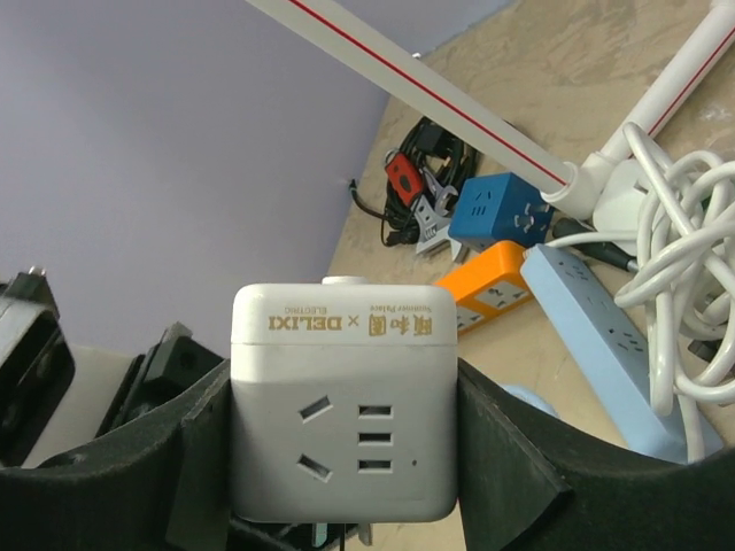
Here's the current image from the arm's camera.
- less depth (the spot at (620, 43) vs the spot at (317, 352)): the spot at (317, 352)
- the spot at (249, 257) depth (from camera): 75 cm
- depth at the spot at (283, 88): 78 cm
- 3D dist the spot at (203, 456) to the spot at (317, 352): 3 cm
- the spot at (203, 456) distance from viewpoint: 9 cm
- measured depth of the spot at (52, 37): 63 cm
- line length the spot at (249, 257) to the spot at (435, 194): 31 cm
